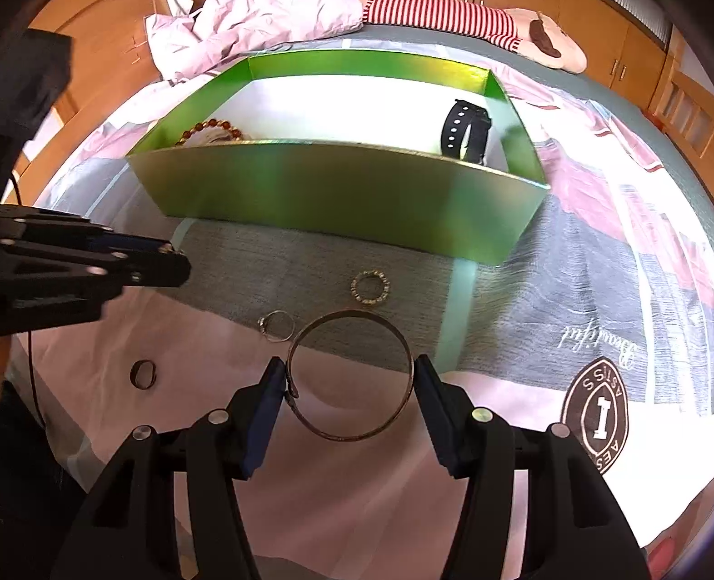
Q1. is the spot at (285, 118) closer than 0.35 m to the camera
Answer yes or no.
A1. Yes

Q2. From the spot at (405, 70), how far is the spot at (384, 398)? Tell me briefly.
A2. Approximately 0.298 m.

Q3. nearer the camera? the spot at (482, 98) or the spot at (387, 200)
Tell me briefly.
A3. Closer: the spot at (387, 200)

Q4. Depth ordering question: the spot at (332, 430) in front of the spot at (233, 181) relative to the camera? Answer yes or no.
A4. Yes

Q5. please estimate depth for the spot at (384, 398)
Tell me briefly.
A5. Roughly 0.134 m.

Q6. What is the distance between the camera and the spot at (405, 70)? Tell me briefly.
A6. The depth is 0.221 m.

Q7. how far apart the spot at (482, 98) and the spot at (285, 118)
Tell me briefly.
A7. 0.215 m or so.

